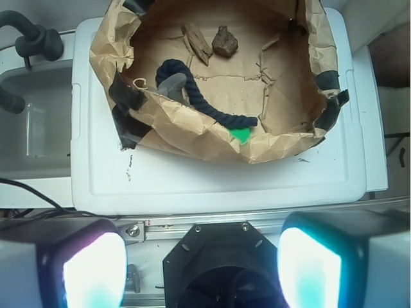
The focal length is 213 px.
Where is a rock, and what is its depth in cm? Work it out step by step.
Location: (225, 42)
Opposite edges: (214, 37), (238, 47)
Size in the image = √((238 − 214)² + (47 − 37)²) = 26 px
Physical size ≈ 3.5 cm
Distance = focal length × physical size / size in the image = 213 × 3.5 / 26 = 28.7 cm
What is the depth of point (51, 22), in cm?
30.7
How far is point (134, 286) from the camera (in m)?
0.276
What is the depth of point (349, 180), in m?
0.285
